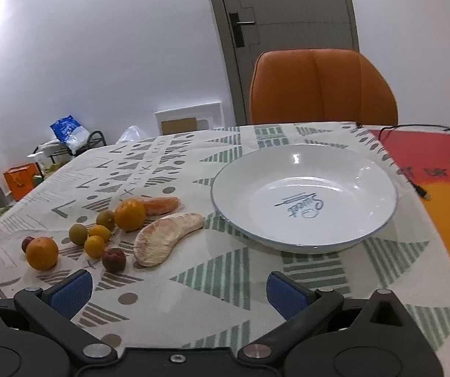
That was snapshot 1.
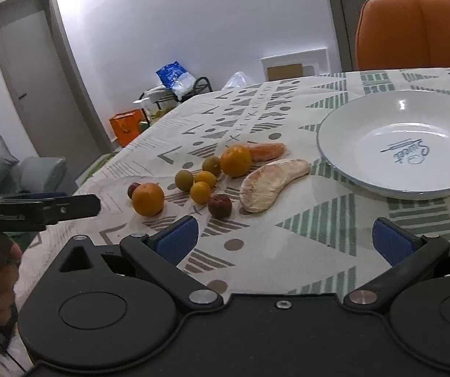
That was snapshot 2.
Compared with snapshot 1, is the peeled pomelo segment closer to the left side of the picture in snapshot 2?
no
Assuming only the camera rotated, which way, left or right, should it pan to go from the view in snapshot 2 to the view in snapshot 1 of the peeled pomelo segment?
right
